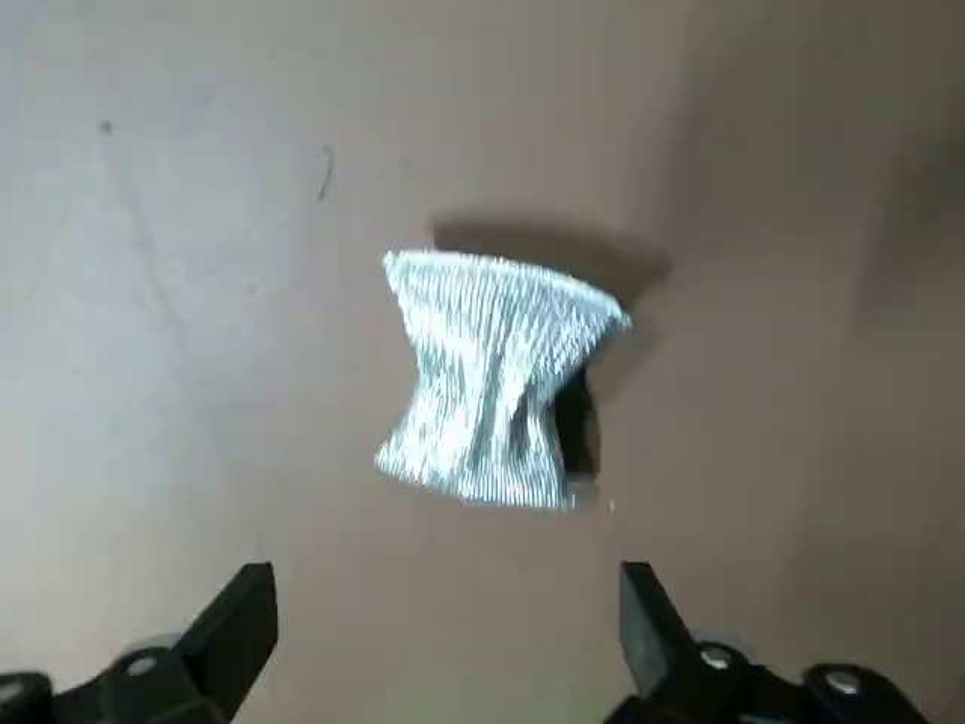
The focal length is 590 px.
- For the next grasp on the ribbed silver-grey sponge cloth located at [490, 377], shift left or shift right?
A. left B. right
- B
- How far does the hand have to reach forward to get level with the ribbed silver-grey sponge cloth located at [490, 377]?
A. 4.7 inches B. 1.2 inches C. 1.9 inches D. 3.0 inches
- D
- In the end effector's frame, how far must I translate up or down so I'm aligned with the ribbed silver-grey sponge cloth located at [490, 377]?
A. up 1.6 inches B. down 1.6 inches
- A
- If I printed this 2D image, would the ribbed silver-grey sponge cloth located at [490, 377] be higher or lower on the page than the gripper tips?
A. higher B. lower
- A
